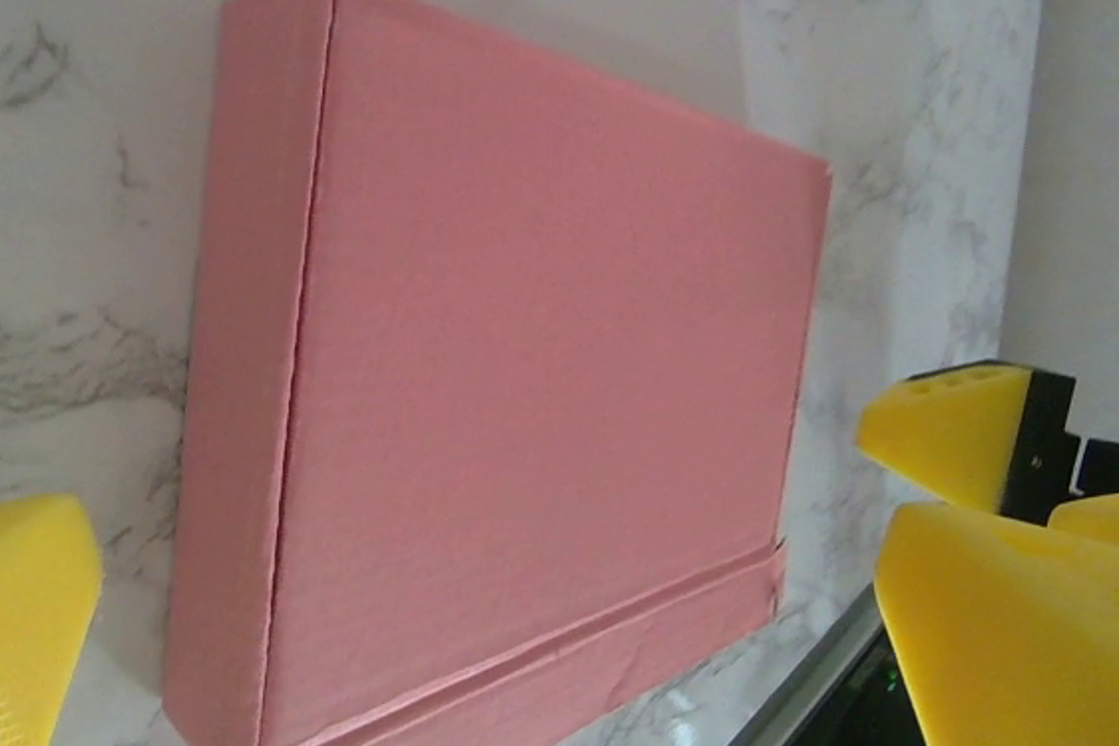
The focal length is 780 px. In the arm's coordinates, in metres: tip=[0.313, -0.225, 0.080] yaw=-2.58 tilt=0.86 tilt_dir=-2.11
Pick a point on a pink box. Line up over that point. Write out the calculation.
Pink box: pixel (502, 311)
Going straight down, the gripper lands at: (304, 456)
Offset right in the picture ≈ 0.045 m
Offset up in the picture ≈ 0.018 m
Picture right, in the arm's axes = (cos(yaw), sin(yaw)) = (cos(-2.58), sin(-2.58)) = (-0.846, -0.533)
Picture up, in the arm's axes = (-sin(yaw), cos(yaw)) = (0.533, -0.846)
Move = offset right × picture right + offset up × picture up = 0.045 × (-0.846, -0.533) + 0.018 × (0.533, -0.846) = (-0.028, -0.039) m
Goal = tip + move = (0.313, -0.225) + (-0.028, -0.039) = (0.285, -0.264) m
Length of the move = √((-0.028)² + (-0.039)²) = 0.048 m
Already lined up (within 0.02 m)? 0.048 ≥ 0.02, so no
